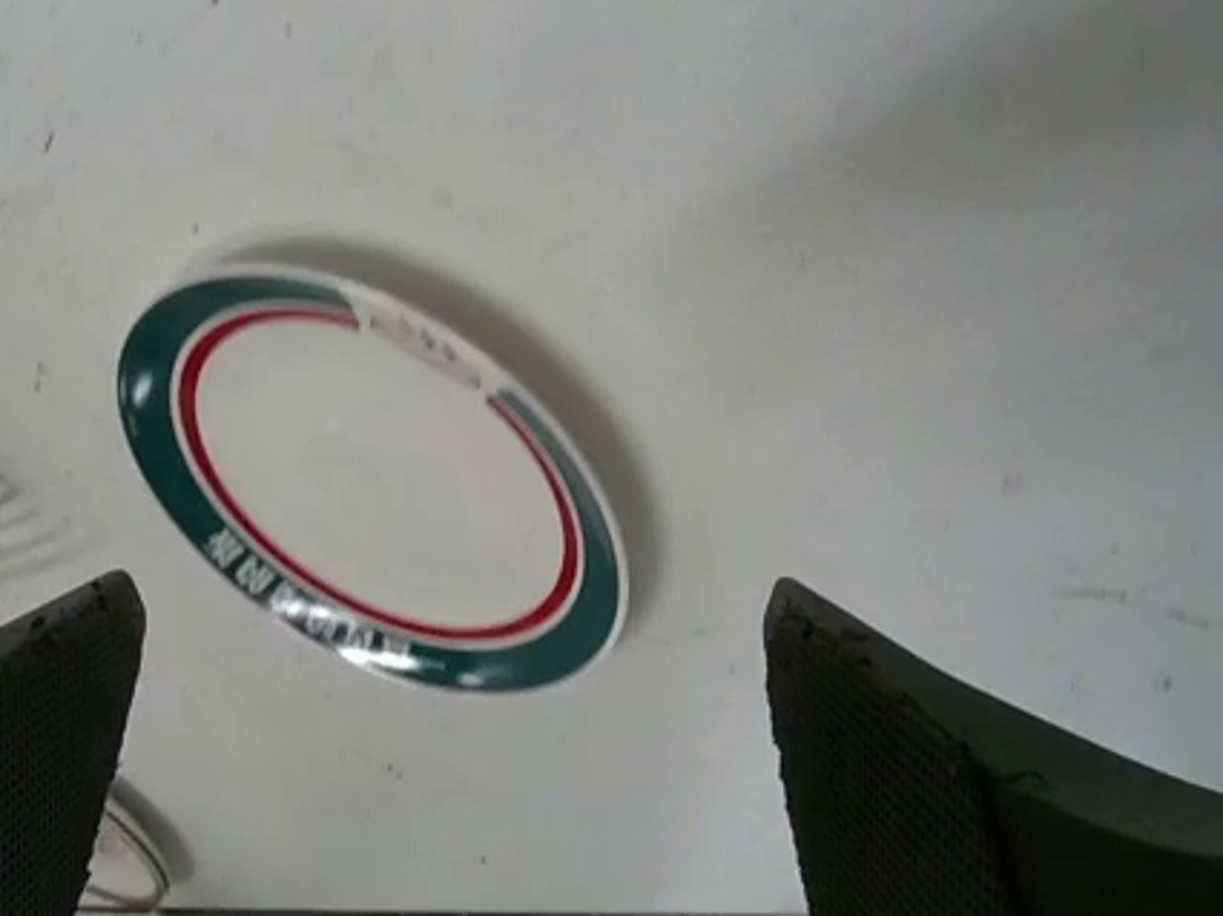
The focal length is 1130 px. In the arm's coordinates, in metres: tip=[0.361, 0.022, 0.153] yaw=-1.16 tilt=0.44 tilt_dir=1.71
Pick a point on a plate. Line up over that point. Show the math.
Plate: at (371, 483)
Going straight down, the gripper lands at: (746, 139)
Error right in the picture: about -0.105 m
Error up in the picture: about -0.147 m
Picture right, in the arm's axes = (cos(yaw), sin(yaw)) = (cos(-1.16), sin(-1.16)) = (0.399, -0.917)
Picture up, in the arm's axes = (-sin(yaw), cos(yaw)) = (0.917, 0.399)
Move = error right * picture right + error up * picture up = -0.105 * (0.399, -0.917) + (-0.147) * (0.917, 0.399) = (-0.177, 0.038) m
New position = tip + move = (0.361, 0.022) + (-0.177, 0.038) = (0.184, 0.060) m
Length of the move = sqrt((-0.177)^2 + 0.038^2) = 0.181 m
Lined up already (within 0.02 m)? 0.181 >= 0.02, so no
